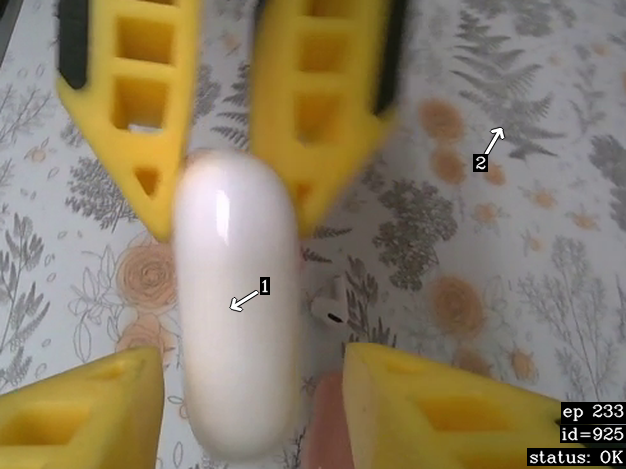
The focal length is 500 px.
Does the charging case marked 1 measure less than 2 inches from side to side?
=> Yep.
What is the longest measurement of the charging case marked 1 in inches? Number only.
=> 2.2
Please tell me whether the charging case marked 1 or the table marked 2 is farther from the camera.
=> table
